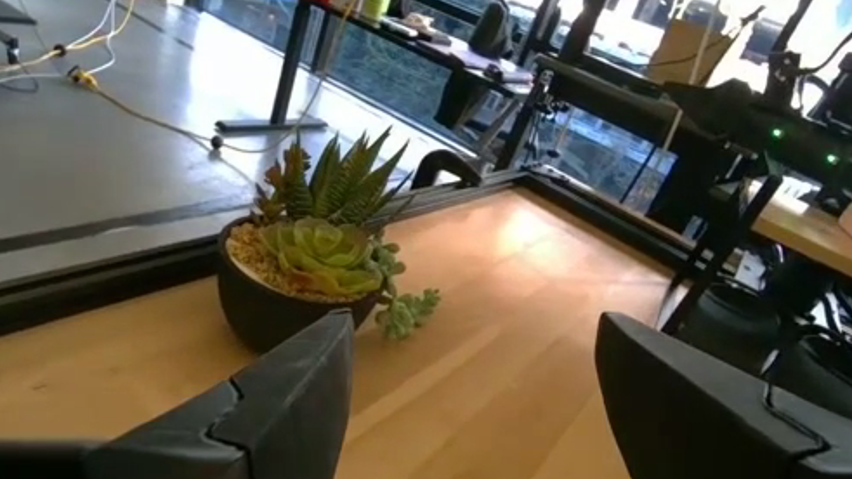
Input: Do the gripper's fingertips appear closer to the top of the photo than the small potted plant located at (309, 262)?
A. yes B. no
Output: B. no
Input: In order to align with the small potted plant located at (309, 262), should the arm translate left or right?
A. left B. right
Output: A. left
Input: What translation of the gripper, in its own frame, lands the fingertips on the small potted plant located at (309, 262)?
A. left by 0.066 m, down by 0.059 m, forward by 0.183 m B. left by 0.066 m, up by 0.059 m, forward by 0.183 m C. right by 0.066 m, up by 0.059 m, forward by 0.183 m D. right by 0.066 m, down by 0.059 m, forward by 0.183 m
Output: A. left by 0.066 m, down by 0.059 m, forward by 0.183 m
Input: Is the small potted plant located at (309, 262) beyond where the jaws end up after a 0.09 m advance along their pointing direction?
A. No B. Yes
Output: B. Yes
